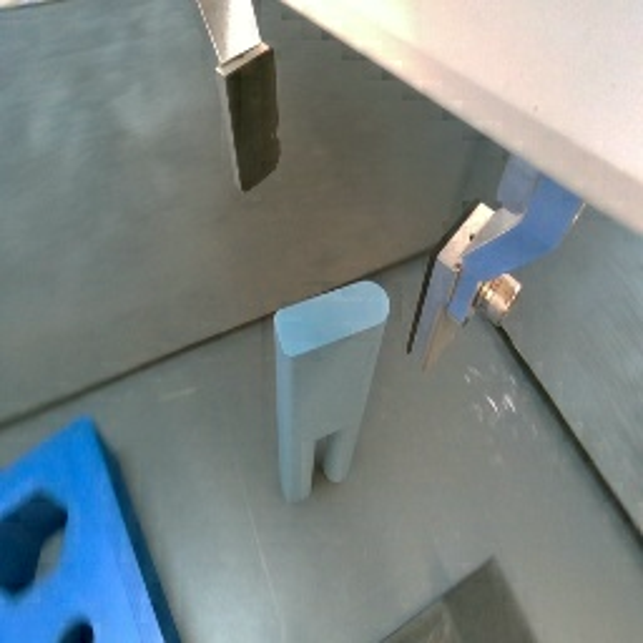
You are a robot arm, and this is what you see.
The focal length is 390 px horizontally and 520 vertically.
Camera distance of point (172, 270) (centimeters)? 31.9
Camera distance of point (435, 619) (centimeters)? 24.9
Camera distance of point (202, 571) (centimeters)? 26.1
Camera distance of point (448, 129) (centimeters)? 38.4
